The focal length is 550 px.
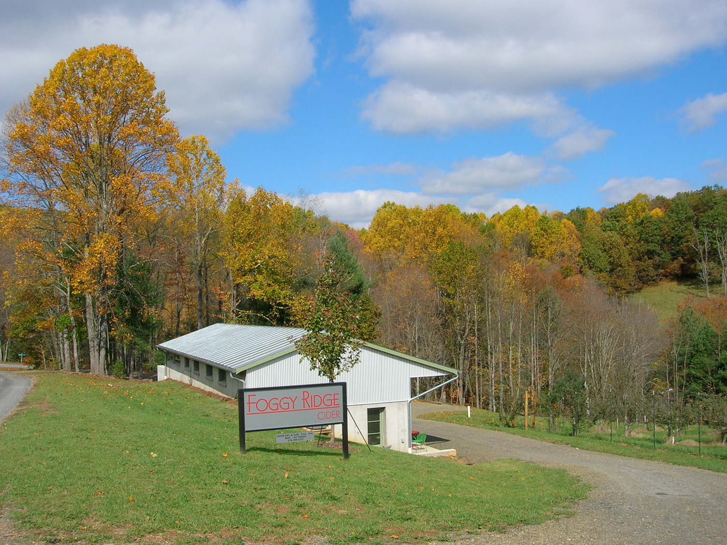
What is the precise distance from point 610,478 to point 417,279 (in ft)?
111

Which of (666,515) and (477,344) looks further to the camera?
(477,344)

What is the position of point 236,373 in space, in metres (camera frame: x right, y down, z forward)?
(-4.20, 3.35, 18.15)

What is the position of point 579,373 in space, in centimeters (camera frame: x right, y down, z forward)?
(1681, 791, 4283)

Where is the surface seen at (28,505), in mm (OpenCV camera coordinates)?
(-4019, 2795, 6578)

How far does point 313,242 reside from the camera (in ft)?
153

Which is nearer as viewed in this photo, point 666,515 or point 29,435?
point 666,515

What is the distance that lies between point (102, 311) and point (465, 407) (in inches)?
1010

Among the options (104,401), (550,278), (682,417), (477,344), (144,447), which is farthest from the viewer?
(550,278)

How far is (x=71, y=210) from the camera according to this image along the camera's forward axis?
2589 centimetres

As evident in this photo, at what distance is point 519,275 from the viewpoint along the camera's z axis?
47013 millimetres

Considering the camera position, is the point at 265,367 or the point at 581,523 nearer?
the point at 581,523

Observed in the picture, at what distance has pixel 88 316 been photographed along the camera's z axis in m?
27.9

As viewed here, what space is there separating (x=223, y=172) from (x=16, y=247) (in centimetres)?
1480

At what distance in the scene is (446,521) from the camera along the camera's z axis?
7.70 metres

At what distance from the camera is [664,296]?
2681 inches

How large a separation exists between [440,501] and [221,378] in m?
16.0

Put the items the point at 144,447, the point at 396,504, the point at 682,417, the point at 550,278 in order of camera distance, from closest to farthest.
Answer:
the point at 396,504, the point at 144,447, the point at 682,417, the point at 550,278

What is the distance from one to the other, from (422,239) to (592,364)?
18327mm

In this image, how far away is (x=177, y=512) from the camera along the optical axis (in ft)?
22.1

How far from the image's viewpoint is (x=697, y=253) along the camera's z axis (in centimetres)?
7048

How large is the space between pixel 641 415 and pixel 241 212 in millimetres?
28187

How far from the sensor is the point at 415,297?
151ft
